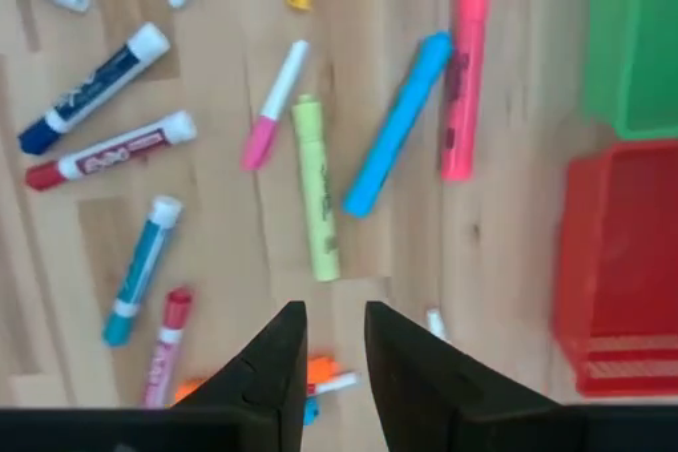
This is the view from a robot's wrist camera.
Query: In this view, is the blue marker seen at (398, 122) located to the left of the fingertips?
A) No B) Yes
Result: A
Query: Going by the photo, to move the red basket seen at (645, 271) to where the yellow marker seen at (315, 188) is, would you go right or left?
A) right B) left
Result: B
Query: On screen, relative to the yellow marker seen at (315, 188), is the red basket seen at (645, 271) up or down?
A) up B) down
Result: B
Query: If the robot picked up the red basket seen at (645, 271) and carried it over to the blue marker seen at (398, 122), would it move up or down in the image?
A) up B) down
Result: A
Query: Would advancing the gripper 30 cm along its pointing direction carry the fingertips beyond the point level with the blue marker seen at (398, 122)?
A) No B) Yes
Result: B
